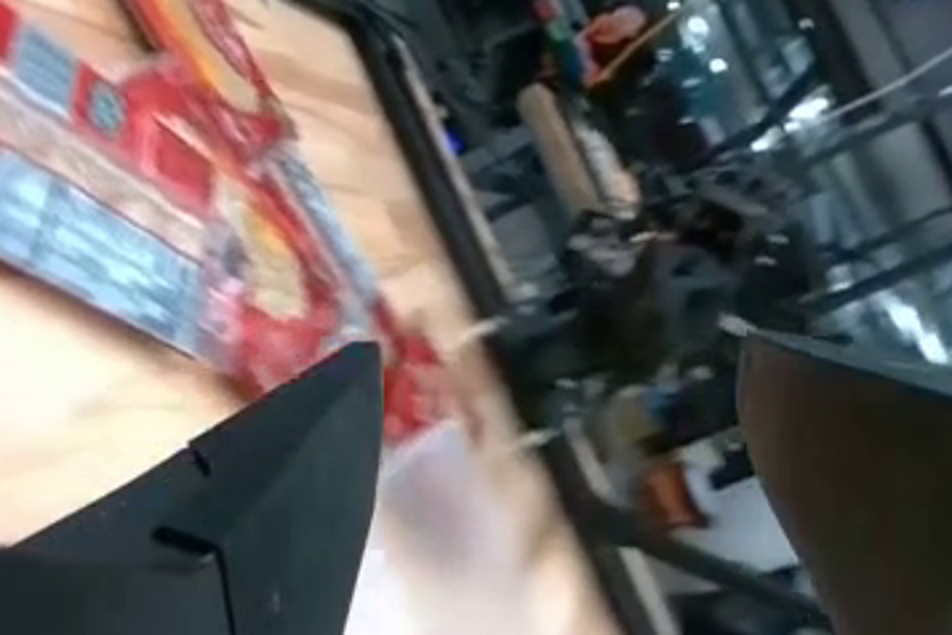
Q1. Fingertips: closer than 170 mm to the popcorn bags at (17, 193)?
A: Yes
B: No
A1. B

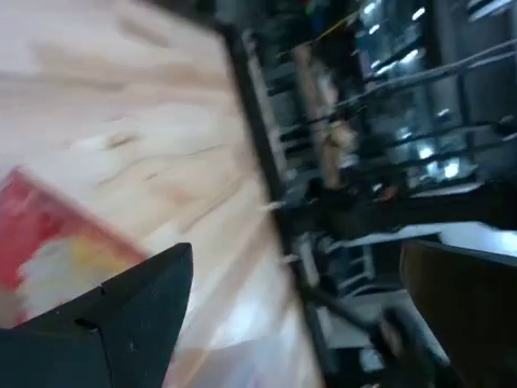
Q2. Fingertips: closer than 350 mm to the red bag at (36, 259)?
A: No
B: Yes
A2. B

